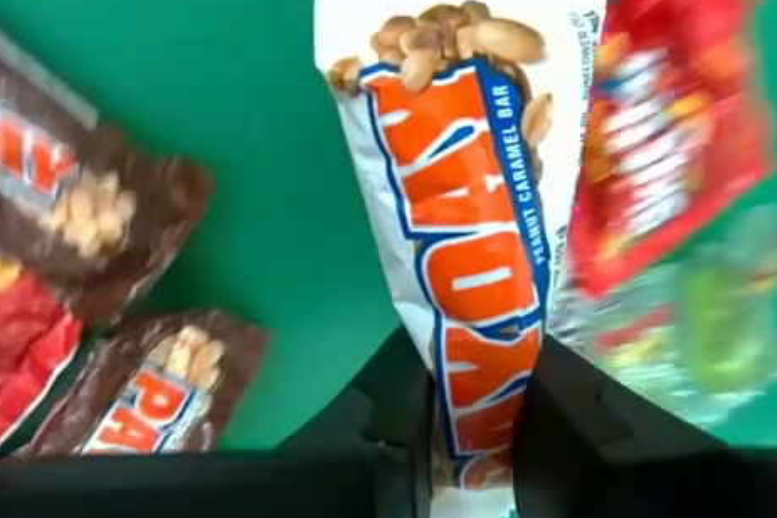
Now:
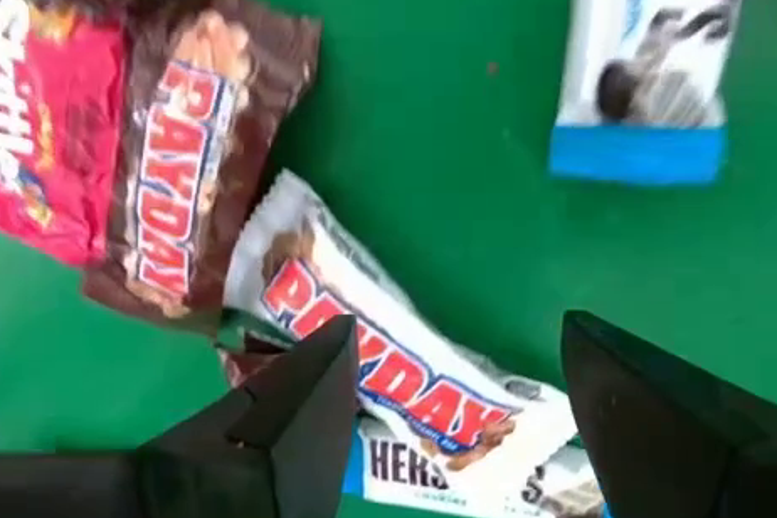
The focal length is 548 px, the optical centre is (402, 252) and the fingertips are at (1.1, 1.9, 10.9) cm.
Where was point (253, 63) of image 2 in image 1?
[224, 376]
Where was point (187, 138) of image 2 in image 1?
[142, 438]
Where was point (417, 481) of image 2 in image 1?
out of view
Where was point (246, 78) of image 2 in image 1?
[213, 385]
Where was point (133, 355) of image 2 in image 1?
out of view
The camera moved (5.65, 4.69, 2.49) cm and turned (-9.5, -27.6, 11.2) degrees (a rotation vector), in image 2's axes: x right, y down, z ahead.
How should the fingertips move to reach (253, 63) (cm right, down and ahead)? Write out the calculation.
In image 1: (224, 376)
Lens distortion: small
With the camera's turn undone = (224, 376) rotated by (9.5, 27.6, -11.2) degrees = (512, 285)
Shift in x = 512 - 253 = 259 px
Pixels from centre = 512 - 402 = 110 px
Depth = (focal length * move right - pixels from centre * move ahead) / shift = (548 * 5.65 - 110 * 2.49) / 259 = (3096.2 - 273.9) / 259 = 2822.3 / 259 = 10.9 cm
Right of the camera = (x - centre x) * depth / focal length = (253 - 402) * 10.9 / 548 = -3.0 cm
Down from the camera = (y - centre y) * depth / focal length = (63 - 252) * 10.9 / 548 = -3.8 cm
From the fingertips = (right, down, depth) - fingertips = (-3.0, -3.8, 10.9) - (1.1, 1.9, 10.9) = (-4.1, -5.7, 0.0) cm
Would closing now pinch that exact spot? no
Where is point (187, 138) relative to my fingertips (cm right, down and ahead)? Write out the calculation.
In image 1: (142, 438)
Lens distortion: small
With the camera's turn undone = (142, 438) rotated by (9.5, 27.6, -11.2) degrees = (453, 346)
Shift in x = 453 - 187 = 266 px
Pixels from centre = 453 - 402 = 51 px
Depth = (focal length * move right - pixels from centre * move ahead) / shift = (548 * 5.65 - 51 * 2.49) / 266 = (3096.2 - 126.99) / 266 = 2969.21 / 266 = 11.2 cm
Right of the camera = (x - centre x) * depth / focal length = (187 - 402) * 11.2 / 548 = -4.4 cm
Down from the camera = (y - centre y) * depth / focal length = (138 - 252) * 11.2 / 548 = -2.3 cm
From the fingertips = (right, down, depth) - fingertips = (-4.4, -2.3, 11.2) - (1.1, 1.9, 10.9) = (-5.5, -4.2, 0.3) cm
Would closing now pinch that exact spot? no
